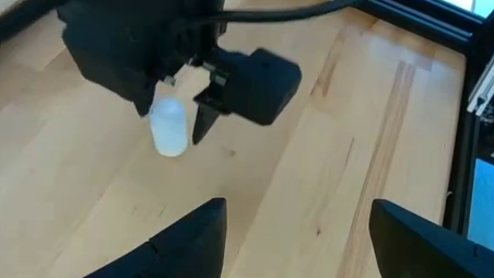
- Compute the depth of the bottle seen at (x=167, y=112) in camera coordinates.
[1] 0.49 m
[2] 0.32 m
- [2]
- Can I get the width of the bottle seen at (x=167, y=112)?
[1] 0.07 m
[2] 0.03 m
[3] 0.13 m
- [2]
